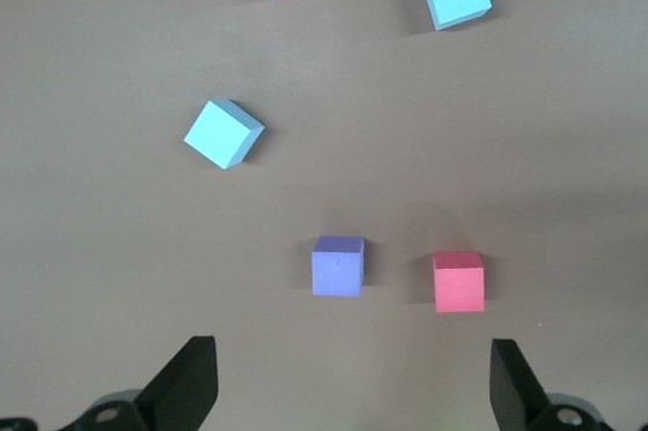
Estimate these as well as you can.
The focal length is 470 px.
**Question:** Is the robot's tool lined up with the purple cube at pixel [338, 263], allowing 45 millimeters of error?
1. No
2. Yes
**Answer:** 1.

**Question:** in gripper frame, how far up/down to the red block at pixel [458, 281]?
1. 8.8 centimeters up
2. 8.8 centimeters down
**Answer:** 2.

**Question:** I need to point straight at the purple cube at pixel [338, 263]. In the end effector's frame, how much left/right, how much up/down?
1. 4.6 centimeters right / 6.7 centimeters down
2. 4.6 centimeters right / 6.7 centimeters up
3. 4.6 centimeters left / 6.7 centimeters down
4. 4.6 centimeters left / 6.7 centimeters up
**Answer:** 3.

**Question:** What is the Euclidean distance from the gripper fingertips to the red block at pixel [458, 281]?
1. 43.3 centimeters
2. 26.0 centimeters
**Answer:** 1.

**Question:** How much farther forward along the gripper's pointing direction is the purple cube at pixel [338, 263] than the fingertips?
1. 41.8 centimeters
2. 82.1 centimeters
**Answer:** 1.

